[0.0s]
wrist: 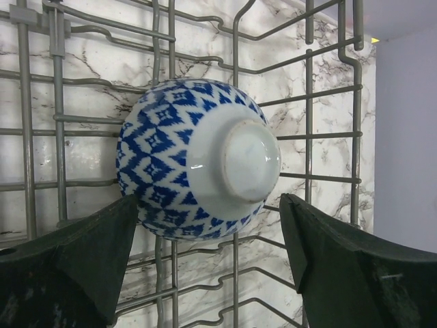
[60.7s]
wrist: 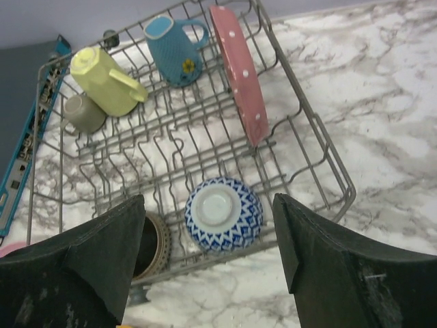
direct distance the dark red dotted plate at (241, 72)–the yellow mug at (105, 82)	28.1 cm
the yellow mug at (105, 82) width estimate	7.6 cm
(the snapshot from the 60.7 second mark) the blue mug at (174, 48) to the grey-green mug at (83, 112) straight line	20.8 cm
